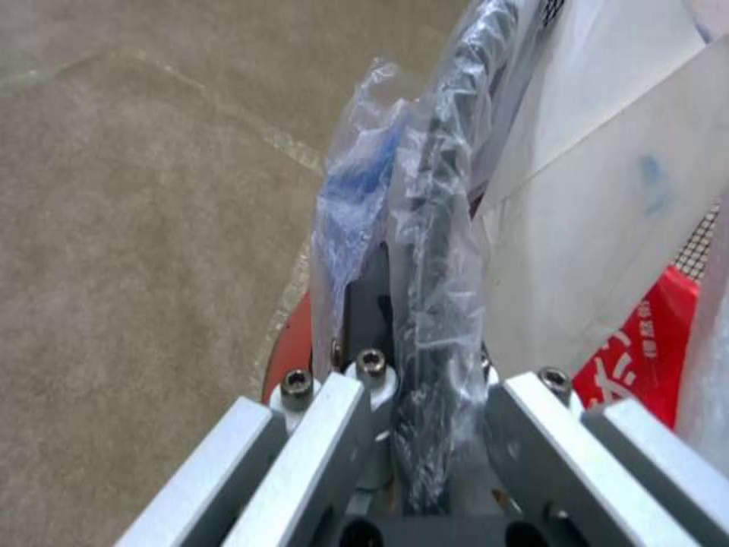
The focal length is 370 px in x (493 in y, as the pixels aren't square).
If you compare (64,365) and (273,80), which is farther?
(273,80)

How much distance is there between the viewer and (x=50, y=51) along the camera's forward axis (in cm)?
68.0

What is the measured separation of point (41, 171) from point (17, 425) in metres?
0.309

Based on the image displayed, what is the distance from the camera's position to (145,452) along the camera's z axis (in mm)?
430

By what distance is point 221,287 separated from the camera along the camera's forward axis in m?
0.545

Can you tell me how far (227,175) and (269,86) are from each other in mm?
216

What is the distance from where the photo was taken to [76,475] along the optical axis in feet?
1.328

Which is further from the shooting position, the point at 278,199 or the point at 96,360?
the point at 278,199

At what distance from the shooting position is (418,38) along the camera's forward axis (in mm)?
1005

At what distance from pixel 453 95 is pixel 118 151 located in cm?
67.9

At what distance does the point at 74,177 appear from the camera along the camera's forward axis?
0.574 metres

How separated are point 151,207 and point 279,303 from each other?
0.239 m

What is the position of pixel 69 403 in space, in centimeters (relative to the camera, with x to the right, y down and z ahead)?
(-35.2, 12.0, 43.4)

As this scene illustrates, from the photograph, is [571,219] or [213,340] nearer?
[571,219]

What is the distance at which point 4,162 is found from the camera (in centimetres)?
55.8

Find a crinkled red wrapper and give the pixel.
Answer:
(646, 349)

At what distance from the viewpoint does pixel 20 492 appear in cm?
38.8

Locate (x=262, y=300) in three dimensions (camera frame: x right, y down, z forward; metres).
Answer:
(-0.152, 0.034, 0.551)
